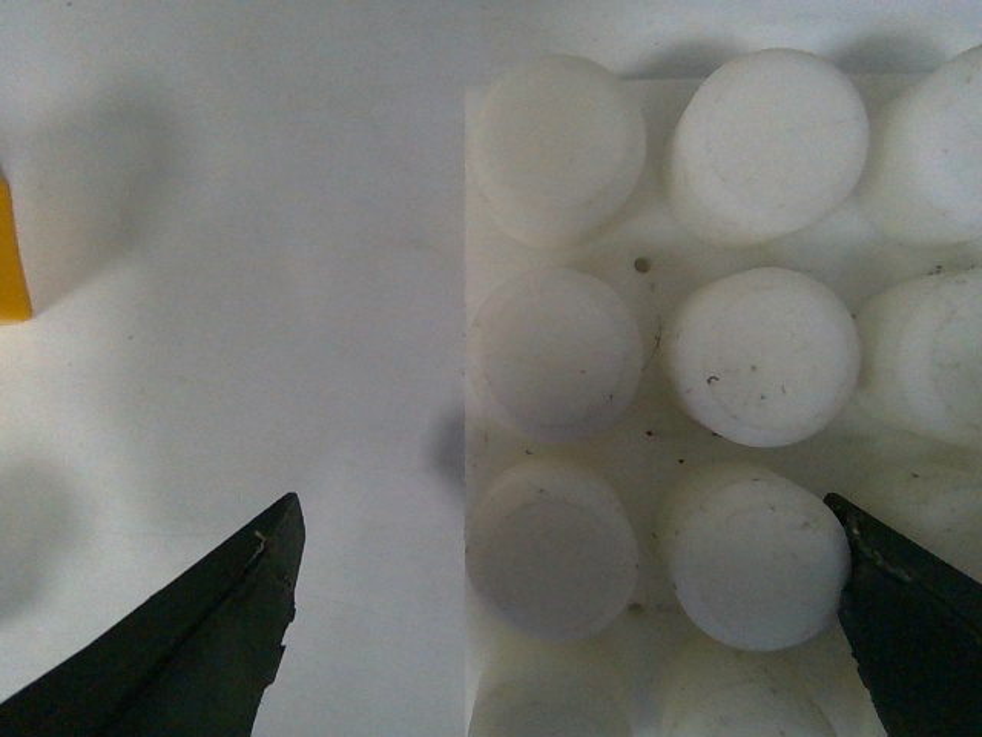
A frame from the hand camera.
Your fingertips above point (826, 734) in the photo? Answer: Yes.
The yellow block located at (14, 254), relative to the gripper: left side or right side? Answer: From what I can see, left.
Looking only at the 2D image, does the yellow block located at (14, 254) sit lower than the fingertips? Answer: No.
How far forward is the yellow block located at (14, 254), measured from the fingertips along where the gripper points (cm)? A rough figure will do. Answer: 5 centimeters more.
